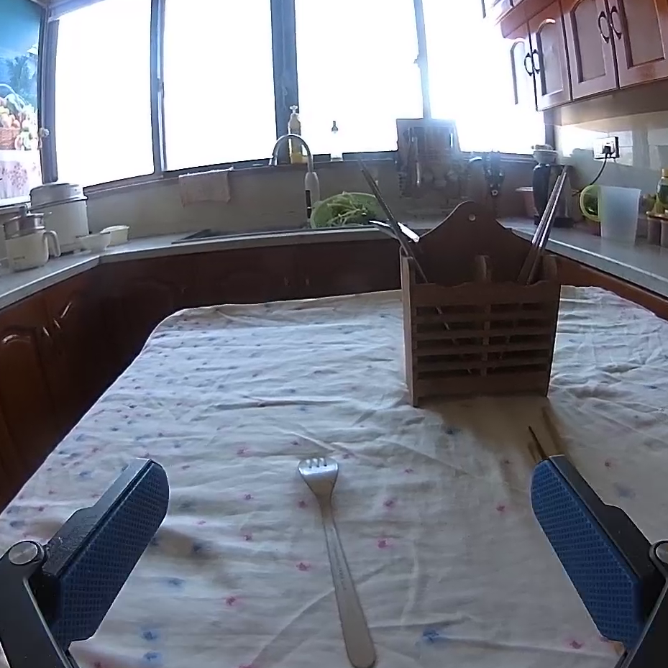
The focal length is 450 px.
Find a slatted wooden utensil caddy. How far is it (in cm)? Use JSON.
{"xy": [476, 329], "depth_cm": 39.3}
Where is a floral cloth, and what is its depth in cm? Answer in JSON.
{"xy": [216, 660], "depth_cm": 16.6}
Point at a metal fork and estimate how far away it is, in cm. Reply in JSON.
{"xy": [321, 472], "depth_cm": 30.1}
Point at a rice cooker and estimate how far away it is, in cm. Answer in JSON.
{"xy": [61, 203], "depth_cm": 148.5}
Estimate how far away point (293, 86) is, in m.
1.877
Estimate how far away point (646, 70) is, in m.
0.826
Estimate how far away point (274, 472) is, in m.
0.321
